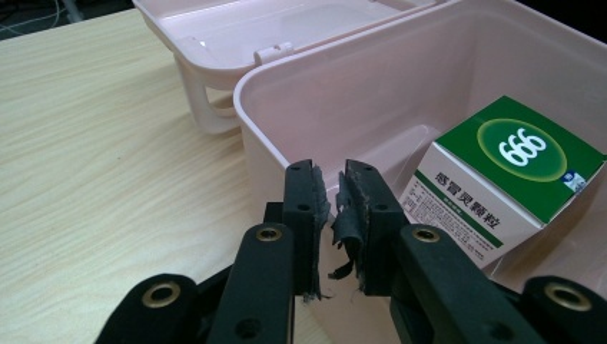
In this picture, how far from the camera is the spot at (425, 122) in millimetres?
306 millimeters
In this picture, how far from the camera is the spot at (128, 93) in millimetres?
316 millimeters
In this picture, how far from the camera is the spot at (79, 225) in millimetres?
229 millimeters
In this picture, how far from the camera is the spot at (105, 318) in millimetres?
194 millimeters
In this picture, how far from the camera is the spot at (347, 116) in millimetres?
228 millimeters
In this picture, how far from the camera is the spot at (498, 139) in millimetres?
199 millimeters
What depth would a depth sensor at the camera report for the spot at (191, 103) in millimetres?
237 millimeters
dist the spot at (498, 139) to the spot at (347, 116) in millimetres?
100 millimeters
